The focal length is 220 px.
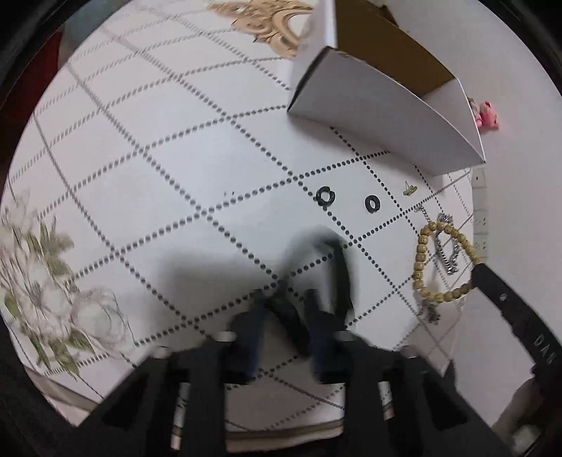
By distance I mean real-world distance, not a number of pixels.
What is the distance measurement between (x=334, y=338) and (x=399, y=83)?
0.905ft

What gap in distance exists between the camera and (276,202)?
5.30 inches

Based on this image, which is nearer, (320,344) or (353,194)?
(320,344)

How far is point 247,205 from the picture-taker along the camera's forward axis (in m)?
0.129

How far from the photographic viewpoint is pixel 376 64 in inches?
6.38

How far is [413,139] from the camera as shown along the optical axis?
14.0cm

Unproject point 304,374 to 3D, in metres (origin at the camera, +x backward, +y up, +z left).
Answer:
(-0.135, -0.100, -0.016)

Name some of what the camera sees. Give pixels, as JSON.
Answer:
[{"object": "black band bracelet", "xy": [337, 267]}]

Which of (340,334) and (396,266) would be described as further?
(396,266)

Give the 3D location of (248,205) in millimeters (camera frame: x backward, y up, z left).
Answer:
(-129, 20, 21)

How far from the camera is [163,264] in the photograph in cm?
11.2

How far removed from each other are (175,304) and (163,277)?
0.018 metres

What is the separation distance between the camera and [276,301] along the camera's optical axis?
0.126m

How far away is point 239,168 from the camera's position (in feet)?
0.421

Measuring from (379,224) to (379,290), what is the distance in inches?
2.10

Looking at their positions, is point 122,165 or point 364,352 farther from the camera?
point 122,165

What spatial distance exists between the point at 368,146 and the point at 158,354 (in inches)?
7.83

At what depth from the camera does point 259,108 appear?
0.134 meters
